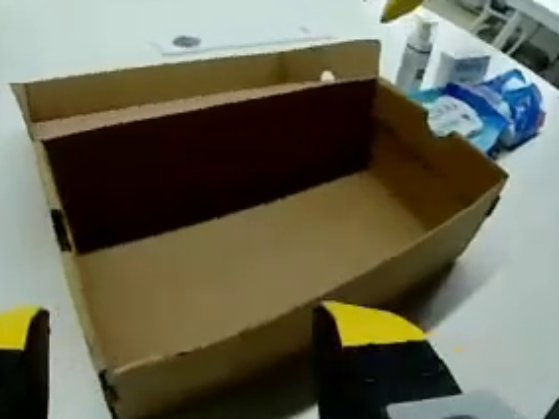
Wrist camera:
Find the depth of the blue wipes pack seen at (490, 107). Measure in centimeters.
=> That's 48 cm.
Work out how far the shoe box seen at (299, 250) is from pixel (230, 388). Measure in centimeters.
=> ~12 cm
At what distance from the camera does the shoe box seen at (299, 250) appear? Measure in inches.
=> Somewhere near 12 in.
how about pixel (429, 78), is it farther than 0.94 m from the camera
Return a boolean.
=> false
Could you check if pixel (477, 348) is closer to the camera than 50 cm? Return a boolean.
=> true
